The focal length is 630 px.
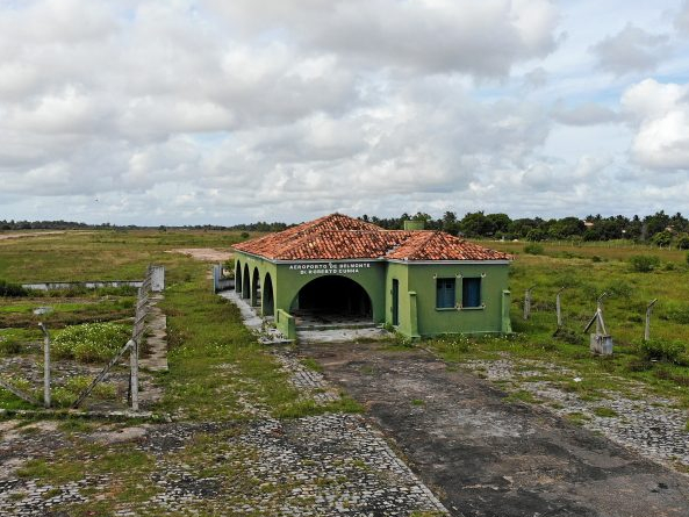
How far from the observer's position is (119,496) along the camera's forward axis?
28.8ft

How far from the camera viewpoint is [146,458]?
10248 mm

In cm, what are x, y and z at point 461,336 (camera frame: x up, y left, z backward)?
(-263, -396, -2138)

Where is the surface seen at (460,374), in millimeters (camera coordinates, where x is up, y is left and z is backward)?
(-2999, -2998, -16337)

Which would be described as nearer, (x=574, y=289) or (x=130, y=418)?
(x=130, y=418)

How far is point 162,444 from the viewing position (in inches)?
430

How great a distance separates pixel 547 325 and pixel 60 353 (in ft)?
55.4

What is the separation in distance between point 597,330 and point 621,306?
35.1ft

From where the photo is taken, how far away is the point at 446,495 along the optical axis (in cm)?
907

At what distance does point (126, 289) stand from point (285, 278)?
18258 millimetres

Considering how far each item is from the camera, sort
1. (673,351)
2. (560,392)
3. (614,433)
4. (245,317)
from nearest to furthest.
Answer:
1. (614,433)
2. (560,392)
3. (673,351)
4. (245,317)

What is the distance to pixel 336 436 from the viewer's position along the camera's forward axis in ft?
37.6

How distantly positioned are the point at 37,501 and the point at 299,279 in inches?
560

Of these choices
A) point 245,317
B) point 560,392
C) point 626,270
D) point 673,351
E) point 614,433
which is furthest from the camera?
point 626,270

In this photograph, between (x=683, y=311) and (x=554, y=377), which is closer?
(x=554, y=377)

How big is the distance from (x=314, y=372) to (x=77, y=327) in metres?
10.4

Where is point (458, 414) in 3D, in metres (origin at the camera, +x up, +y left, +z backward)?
(-3.17, -2.32, -12.89)

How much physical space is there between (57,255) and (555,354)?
65568 mm

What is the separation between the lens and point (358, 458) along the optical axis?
34.0 feet

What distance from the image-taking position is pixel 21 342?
66.7 feet

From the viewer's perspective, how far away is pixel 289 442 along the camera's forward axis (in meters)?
11.2

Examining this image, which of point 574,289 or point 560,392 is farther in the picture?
point 574,289

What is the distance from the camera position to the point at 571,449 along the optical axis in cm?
1090
